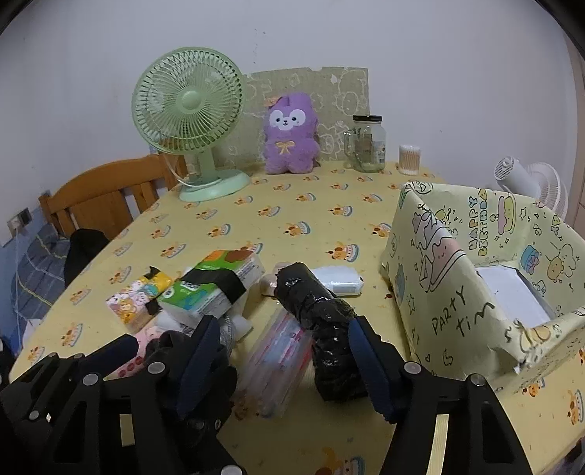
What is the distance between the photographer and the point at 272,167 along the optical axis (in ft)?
1.909

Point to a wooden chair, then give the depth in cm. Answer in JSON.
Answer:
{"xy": [102, 200], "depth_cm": 73.0}

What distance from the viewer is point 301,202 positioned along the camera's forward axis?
41.6cm

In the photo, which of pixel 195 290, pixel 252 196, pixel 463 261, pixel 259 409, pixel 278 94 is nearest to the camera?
pixel 463 261

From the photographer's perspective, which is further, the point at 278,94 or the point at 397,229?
the point at 278,94

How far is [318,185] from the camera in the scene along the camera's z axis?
19.13 inches

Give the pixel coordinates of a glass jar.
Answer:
(368,143)

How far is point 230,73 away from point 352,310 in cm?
44.9

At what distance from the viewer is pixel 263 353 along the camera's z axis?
0.521 feet

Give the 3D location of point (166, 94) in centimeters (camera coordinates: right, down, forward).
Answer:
(-22.0, -26.3, 33.3)

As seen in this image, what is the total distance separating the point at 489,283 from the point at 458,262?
0.163 m

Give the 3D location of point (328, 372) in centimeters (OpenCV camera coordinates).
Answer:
(2.2, 8.0, 12.7)

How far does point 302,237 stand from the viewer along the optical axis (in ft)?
1.035

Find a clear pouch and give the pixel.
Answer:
(278, 360)

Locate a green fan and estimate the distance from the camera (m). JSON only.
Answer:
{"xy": [192, 118], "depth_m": 0.367}

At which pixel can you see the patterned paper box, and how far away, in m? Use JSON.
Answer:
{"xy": [457, 297], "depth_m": 0.091}

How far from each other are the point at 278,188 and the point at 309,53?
0.409m

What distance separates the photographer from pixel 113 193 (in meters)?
0.717

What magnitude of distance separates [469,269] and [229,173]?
564 millimetres

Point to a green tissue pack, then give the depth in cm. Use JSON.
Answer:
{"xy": [207, 290], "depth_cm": 15.8}

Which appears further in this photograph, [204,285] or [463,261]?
[204,285]

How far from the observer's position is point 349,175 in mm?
546

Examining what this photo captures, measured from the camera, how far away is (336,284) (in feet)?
0.701
